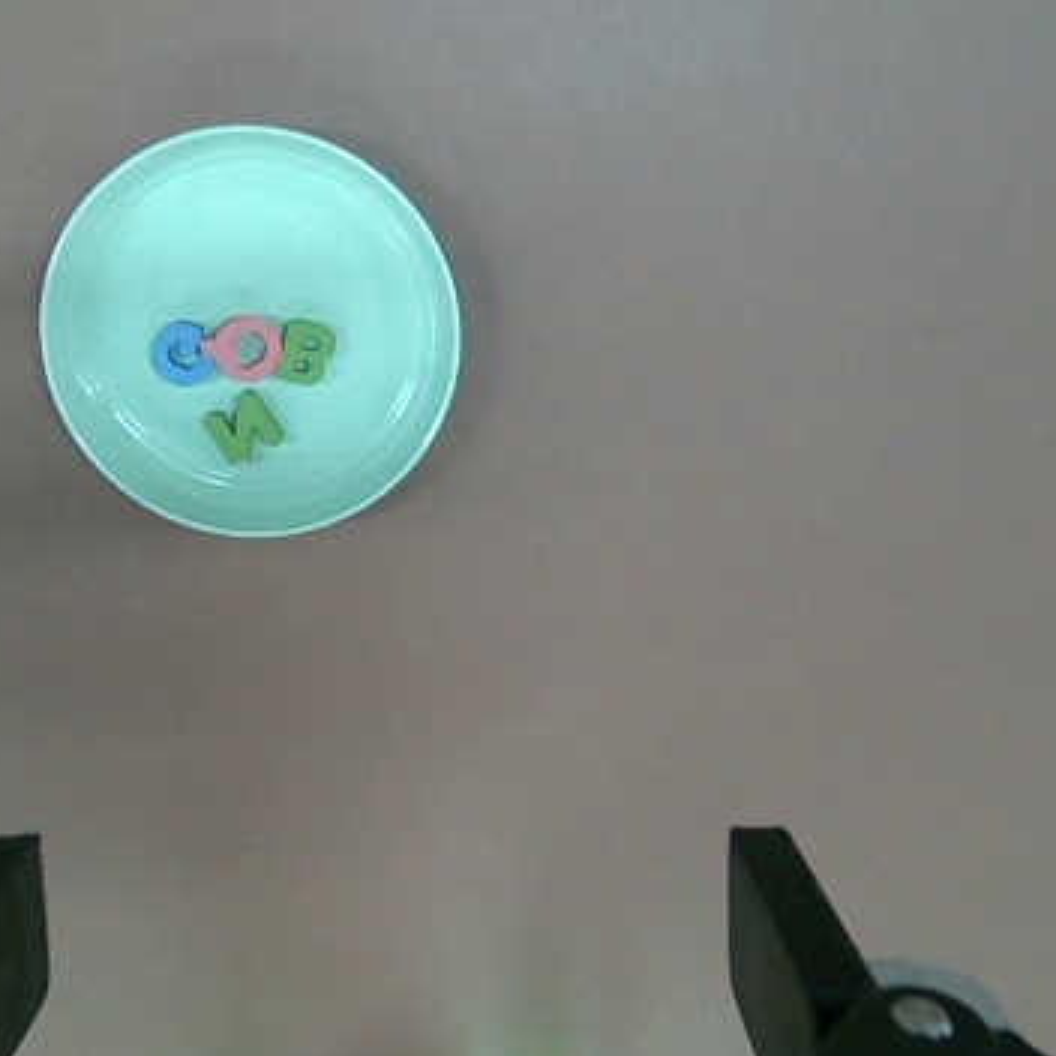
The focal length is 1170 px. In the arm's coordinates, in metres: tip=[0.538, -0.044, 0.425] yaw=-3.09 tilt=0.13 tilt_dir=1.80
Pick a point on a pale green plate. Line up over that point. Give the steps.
Pale green plate: at (247, 199)
Where the gripper would land: (411, 342)
Gap right in the image ~ -0.076 m
Gap up in the image ~ 0.071 m
Image right, in the arm's axes = (cos(yaw), sin(yaw)) = (cos(-3.09), sin(-3.09)) = (-0.999, -0.052)
Image up, in the arm's axes = (-sin(yaw), cos(yaw)) = (0.052, -0.999)
Move = gap right * image right + gap up * image up = -0.076 * (-0.999, -0.052) + 0.071 * (0.052, -0.999) = (0.080, -0.067) m
Goal = tip + move = (0.538, -0.044) + (0.080, -0.067) = (0.618, -0.111) m
Distance to move = sqrt(0.080**2 + (-0.067)**2) = 0.104 m
Lined up to begin with (within 0.02 m)? 0.104 >= 0.02, so no
